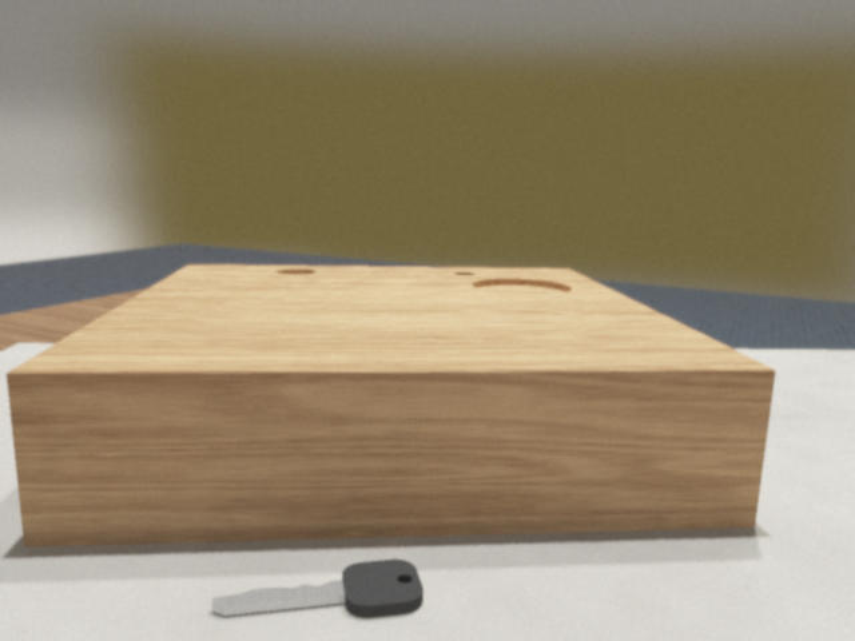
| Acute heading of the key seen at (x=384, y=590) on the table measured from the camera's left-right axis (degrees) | 12° |
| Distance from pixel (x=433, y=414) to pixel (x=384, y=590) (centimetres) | 4.9 cm |
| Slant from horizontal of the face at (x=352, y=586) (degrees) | 1° |
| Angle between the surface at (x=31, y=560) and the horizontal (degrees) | 0° |
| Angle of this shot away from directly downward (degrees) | 78° |
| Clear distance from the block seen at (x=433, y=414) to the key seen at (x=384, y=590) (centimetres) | 1.8 cm |
